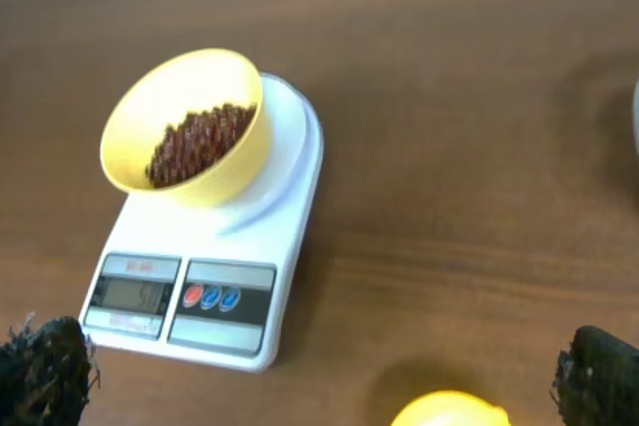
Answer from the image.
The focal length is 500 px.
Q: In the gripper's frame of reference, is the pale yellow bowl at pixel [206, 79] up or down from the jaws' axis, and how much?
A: 0.027 m down
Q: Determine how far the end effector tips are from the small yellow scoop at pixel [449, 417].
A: roughly 0.172 m
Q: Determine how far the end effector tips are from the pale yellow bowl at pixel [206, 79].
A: roughly 0.312 m
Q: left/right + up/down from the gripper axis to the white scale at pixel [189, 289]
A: 0.095 m left, 0.143 m down
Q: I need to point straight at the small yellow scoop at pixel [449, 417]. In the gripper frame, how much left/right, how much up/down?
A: 0.056 m right, 0.134 m down
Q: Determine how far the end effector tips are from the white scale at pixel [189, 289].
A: roughly 0.260 m
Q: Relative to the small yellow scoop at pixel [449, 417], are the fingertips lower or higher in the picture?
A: higher
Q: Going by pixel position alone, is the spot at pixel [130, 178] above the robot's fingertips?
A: yes
